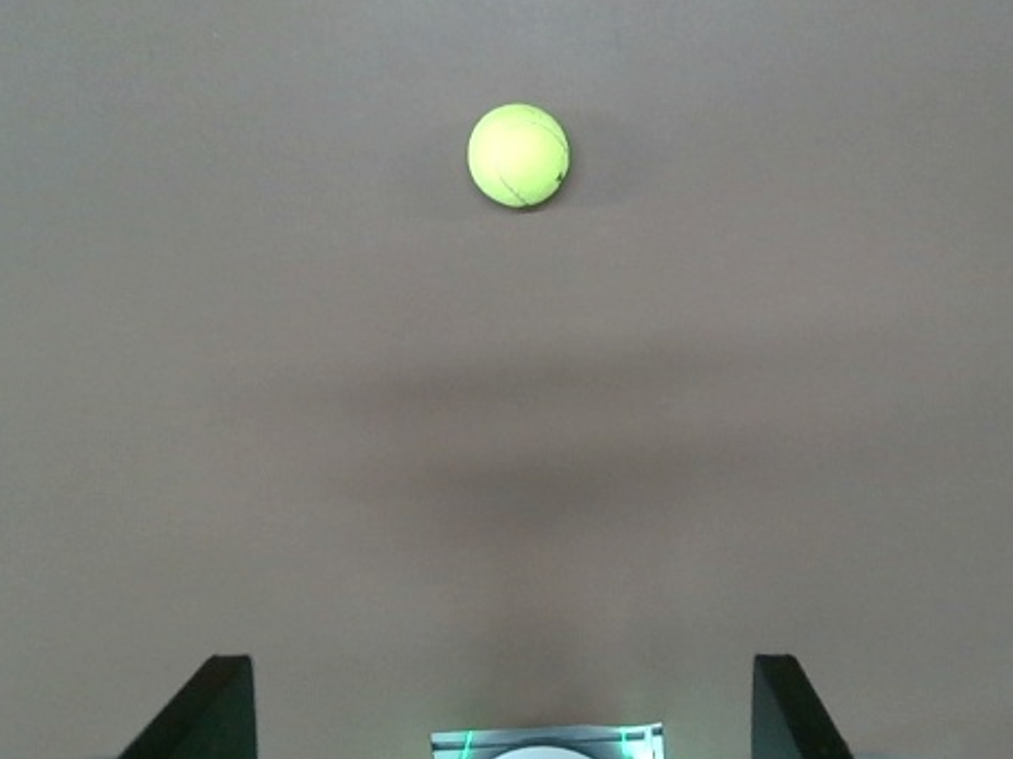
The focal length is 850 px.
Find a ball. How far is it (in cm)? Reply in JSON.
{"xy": [520, 155], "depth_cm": 53.4}
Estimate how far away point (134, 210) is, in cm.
59.8
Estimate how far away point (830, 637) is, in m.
0.67
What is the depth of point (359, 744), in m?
0.71
